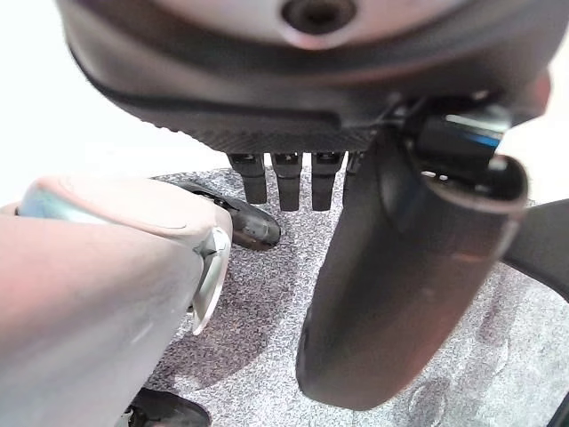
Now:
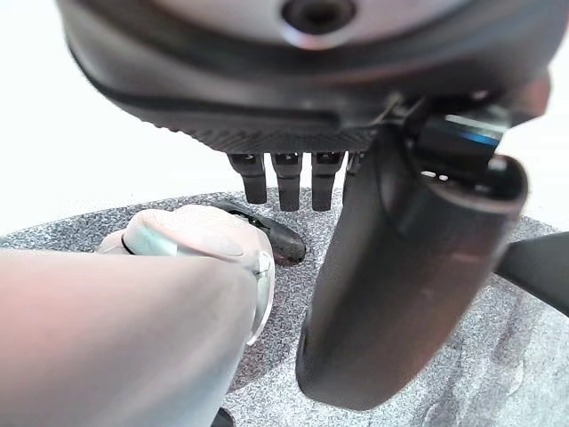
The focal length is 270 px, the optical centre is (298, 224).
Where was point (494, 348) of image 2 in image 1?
[479, 327]
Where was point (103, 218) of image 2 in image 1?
hidden
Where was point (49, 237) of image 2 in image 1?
out of view
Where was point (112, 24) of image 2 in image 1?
on the gripper
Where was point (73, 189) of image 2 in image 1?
[16, 172]
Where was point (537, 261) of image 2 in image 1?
[521, 234]
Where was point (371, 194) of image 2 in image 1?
on the gripper
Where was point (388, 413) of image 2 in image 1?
hidden
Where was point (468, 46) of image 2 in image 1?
on the gripper
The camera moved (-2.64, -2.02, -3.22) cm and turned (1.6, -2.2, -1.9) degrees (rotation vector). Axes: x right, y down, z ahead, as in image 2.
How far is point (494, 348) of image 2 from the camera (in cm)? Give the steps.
In image 1: (479, 327)
Lens distortion: small
Corrected for the turn = (479, 327) rotated by (-1.6, 2.2, 1.9) degrees = (493, 345)
Shift in y = 345 − 348 = -3 px, too small to triangulate
Estimated depth ≈ 56.2 cm
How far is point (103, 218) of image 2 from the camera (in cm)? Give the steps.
In image 1: hidden, so can't triangulate
Estimated depth ≈ 43.5 cm
